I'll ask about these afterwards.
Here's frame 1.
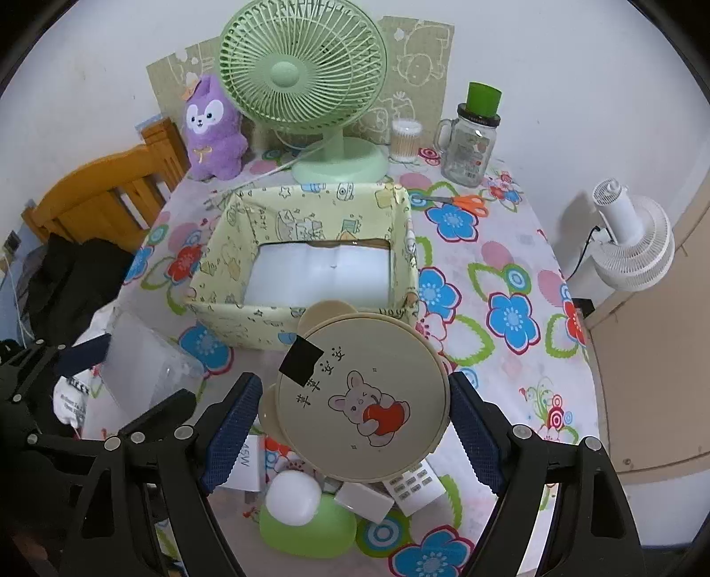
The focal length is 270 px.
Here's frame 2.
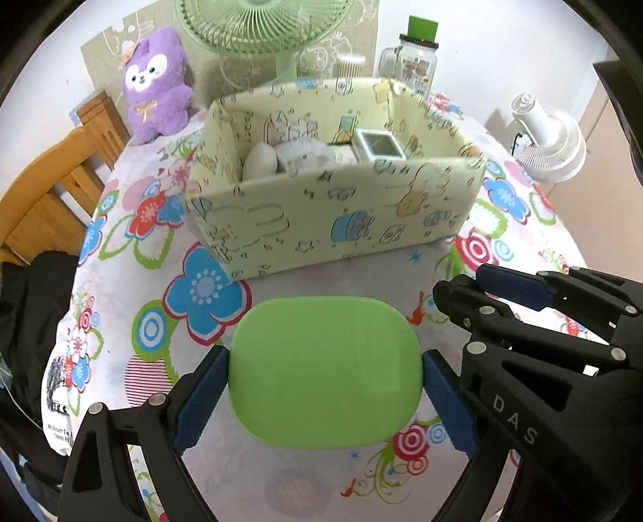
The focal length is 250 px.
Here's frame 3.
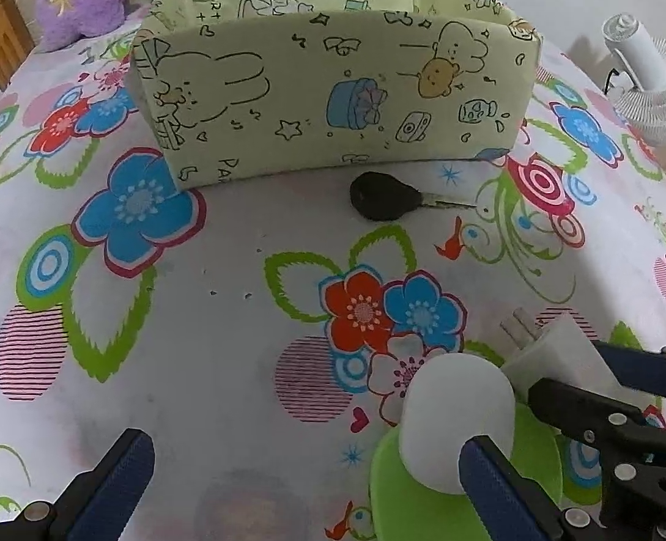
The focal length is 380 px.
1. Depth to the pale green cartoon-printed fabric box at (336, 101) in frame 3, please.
approx. 0.167 m
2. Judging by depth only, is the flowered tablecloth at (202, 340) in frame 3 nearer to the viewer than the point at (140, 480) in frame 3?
no
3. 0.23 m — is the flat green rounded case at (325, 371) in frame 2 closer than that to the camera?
yes
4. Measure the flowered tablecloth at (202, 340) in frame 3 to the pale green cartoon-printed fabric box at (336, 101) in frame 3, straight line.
approx. 0.127 m
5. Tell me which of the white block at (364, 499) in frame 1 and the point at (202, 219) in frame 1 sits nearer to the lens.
the white block at (364, 499) in frame 1
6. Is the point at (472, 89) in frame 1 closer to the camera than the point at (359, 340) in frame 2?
no
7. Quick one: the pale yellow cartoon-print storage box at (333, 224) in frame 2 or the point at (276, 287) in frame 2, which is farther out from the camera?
the point at (276, 287) in frame 2
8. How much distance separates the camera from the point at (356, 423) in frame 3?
approx. 0.147 m
